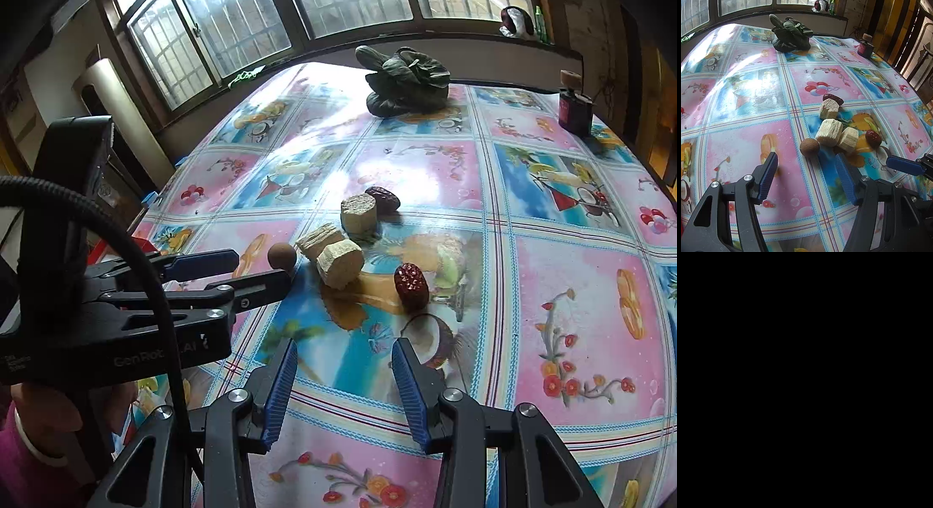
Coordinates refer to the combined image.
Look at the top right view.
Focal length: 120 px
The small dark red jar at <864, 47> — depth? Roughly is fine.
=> roughly 13 inches
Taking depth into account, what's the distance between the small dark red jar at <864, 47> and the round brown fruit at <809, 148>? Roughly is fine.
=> roughly 17 inches
